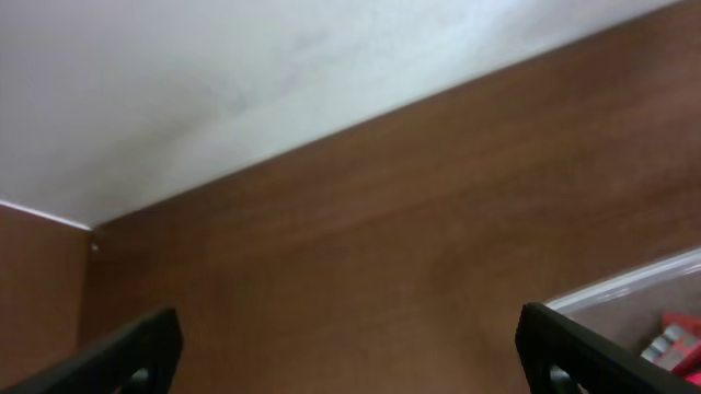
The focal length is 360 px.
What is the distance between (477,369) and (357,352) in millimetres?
135

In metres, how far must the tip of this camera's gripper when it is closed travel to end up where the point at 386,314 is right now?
0.354

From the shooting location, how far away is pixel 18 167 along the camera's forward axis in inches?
18.97

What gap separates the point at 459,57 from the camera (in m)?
0.467

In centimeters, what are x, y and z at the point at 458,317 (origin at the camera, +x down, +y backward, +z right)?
(13.7, -40.3, 12.1)

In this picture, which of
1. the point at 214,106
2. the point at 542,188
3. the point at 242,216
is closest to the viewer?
the point at 542,188

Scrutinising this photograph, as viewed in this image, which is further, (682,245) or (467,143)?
(467,143)

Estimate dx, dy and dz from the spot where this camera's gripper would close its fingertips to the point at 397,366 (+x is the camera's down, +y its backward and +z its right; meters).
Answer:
(0.159, -0.309, 0.052)

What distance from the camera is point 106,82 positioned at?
1.289 ft

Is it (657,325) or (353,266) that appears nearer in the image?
(657,325)

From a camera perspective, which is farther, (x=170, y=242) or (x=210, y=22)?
(x=170, y=242)

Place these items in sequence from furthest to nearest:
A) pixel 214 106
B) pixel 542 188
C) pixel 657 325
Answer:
pixel 214 106 > pixel 542 188 > pixel 657 325

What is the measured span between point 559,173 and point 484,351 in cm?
22.7

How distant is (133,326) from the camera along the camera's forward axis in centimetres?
7.8

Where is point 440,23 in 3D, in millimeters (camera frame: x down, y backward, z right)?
(-204, -413, 104)

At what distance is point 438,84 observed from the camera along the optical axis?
1.652ft

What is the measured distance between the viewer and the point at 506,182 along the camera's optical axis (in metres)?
0.442

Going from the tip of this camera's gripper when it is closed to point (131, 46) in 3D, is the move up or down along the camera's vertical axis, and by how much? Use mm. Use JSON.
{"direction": "up", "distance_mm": 189}

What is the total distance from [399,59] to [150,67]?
28.9 cm

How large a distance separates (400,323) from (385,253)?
0.286ft

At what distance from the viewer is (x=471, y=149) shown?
0.471 m

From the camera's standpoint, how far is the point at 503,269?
406 millimetres

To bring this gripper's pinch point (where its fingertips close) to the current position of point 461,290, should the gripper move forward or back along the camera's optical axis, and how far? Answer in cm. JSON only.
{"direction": "forward", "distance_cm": 31.7}

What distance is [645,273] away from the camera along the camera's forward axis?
36.2cm

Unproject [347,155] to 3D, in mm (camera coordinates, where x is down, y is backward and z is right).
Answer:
(-62, -529, -6)

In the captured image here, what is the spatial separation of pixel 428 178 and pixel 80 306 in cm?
60.7

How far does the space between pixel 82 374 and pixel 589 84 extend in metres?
0.554
